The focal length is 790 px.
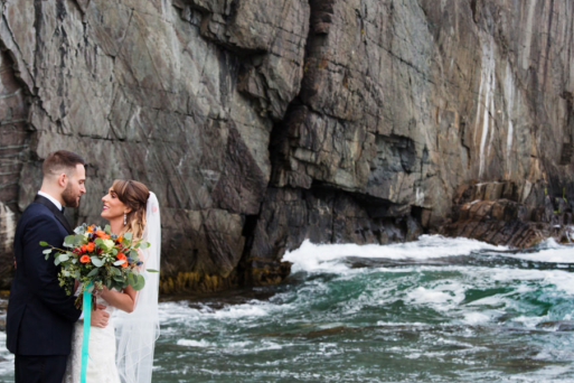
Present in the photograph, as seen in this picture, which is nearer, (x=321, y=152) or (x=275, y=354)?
(x=275, y=354)

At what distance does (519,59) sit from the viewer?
39741mm

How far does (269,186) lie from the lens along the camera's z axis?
78.4 feet

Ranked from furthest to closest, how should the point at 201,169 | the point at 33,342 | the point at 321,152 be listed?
the point at 321,152 > the point at 201,169 > the point at 33,342

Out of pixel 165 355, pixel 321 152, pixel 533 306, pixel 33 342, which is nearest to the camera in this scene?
pixel 33 342

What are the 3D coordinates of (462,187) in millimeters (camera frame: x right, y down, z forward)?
(7773, -168, 34432)

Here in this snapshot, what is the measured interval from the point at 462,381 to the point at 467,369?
2.81ft

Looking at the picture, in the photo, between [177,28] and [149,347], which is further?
[177,28]

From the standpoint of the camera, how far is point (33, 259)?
5062 mm

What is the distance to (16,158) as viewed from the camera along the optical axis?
55.4 feet

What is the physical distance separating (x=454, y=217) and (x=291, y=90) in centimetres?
1311

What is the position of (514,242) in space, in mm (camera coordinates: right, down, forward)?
(9206, 2062, 31346)

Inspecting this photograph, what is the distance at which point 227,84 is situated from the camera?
2147 centimetres

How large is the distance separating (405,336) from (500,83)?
83.7 feet

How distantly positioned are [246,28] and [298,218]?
21.6ft

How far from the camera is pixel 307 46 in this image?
2442 centimetres

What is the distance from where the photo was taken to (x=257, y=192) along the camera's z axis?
74.3 ft

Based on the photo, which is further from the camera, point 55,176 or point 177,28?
point 177,28

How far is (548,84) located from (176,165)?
1146 inches

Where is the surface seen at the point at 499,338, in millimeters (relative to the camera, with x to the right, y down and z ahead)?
(3962, 2740, 14338)

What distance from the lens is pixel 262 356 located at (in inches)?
507

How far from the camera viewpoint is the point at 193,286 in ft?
66.6

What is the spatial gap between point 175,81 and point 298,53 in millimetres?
4830
